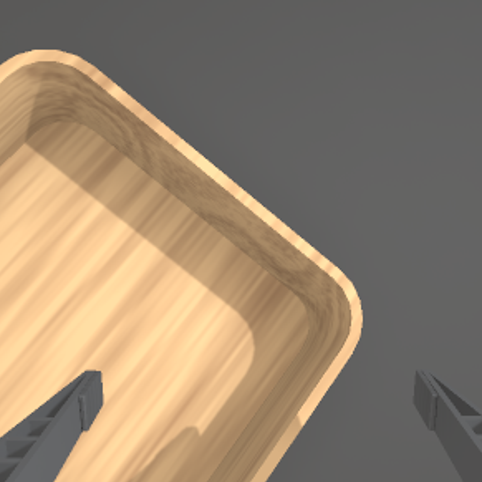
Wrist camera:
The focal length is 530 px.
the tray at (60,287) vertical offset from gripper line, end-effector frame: up by 0.007 metres
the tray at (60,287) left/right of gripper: left
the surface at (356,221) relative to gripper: right by 0.045 metres / up by 0.026 metres / forward by 0.114 metres
